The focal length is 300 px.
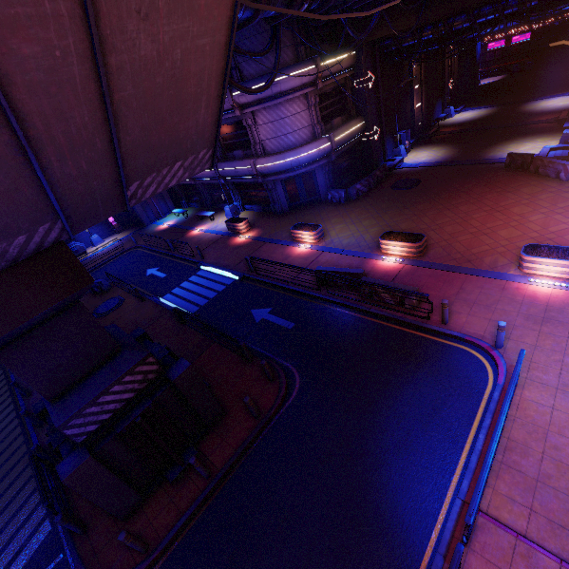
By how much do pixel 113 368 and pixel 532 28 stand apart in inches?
2941

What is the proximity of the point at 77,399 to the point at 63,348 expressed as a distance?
1.43 m

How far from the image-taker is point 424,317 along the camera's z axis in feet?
38.5

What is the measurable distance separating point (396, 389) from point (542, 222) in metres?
11.7

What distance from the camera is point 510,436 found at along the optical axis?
7814 millimetres

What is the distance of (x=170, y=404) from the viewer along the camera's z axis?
943 centimetres

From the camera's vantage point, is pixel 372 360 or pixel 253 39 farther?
pixel 253 39

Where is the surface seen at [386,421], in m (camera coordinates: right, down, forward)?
(3.12, 4.19, 9.26)

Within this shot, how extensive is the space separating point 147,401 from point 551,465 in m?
10.5

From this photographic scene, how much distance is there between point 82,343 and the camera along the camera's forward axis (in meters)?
8.04

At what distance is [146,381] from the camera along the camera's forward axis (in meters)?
9.12

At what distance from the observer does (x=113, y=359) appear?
8.65 m

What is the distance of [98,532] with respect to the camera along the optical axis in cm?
892

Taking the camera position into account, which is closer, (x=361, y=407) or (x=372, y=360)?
(x=361, y=407)

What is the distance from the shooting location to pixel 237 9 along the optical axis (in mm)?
5785

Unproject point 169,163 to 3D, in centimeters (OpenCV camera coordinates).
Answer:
(-290, -305, 773)

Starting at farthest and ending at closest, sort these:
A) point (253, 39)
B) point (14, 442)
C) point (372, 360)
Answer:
1. point (253, 39)
2. point (14, 442)
3. point (372, 360)

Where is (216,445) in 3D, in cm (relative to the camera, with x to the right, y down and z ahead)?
(-224, 529, 1006)

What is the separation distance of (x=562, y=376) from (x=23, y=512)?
17582 millimetres

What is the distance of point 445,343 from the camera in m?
10.9

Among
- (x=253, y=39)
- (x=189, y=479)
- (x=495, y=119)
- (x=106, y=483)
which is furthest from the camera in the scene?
(x=495, y=119)

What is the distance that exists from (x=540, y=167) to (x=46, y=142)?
77.9 ft

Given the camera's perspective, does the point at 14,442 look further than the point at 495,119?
No
